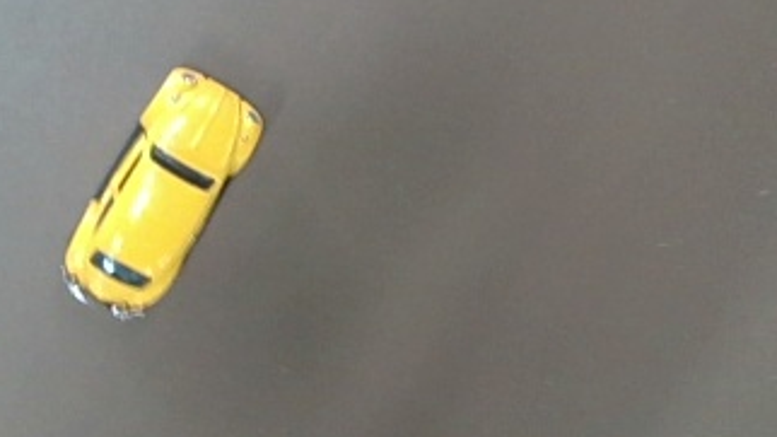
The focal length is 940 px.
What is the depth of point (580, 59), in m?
0.444
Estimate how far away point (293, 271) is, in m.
0.434
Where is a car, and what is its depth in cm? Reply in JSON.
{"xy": [191, 146], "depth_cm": 38.8}
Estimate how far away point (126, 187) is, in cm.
38.6
